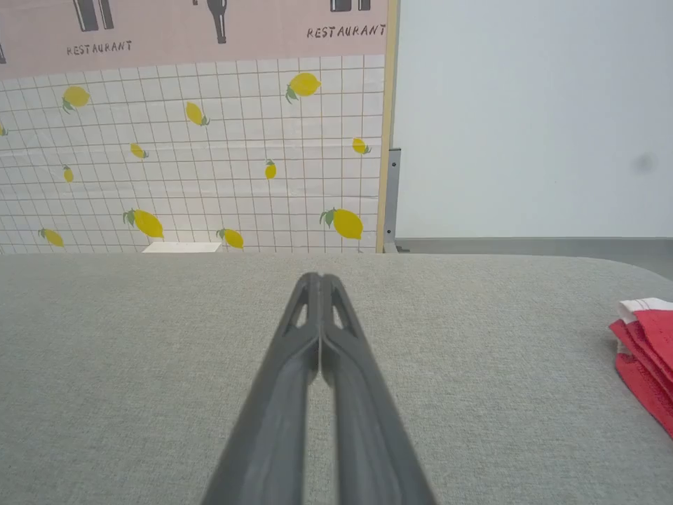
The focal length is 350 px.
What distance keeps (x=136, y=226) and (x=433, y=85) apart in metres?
0.956

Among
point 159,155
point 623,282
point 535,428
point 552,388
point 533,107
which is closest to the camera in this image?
point 535,428

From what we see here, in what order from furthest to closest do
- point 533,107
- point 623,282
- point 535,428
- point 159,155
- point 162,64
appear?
point 533,107
point 159,155
point 162,64
point 623,282
point 535,428

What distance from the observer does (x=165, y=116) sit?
2.797ft

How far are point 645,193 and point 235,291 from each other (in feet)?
4.211

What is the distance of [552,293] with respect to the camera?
0.373 metres

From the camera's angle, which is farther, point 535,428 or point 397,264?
point 397,264

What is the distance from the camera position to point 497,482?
19.8 cm

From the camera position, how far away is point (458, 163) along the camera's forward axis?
1066 millimetres

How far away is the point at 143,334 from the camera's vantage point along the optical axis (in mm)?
301

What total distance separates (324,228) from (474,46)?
0.620 meters

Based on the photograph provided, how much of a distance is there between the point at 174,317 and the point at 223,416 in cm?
13.5

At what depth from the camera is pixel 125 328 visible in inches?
12.14

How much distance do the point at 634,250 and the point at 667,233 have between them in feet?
0.330

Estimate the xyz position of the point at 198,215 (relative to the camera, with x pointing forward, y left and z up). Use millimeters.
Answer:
(977, 403, 107)

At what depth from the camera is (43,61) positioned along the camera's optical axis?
789 millimetres

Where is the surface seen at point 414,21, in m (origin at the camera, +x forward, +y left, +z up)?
(0.902, -0.201, 0.599)

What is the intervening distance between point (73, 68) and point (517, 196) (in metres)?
1.291

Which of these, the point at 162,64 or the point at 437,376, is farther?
the point at 162,64

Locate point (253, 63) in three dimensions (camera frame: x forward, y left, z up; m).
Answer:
(0.796, 0.197, 0.447)

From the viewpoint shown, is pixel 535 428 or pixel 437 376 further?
pixel 437 376

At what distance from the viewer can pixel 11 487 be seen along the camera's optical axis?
0.595ft

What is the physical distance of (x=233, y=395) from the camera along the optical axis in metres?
0.243
